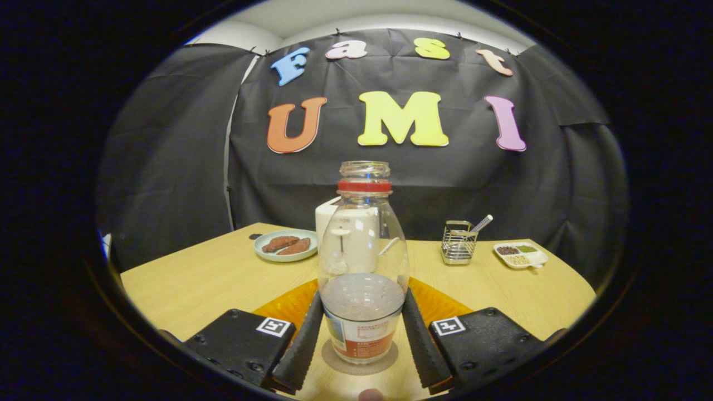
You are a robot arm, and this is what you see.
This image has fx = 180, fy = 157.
The depth of the surface at column 398, row 134 is 62 cm.
The depth of the plate at column 286, row 245 is 49 cm.
The depth of the white cup at column 346, row 236 is 10 cm.
The depth of the surface at column 395, row 147 is 63 cm.
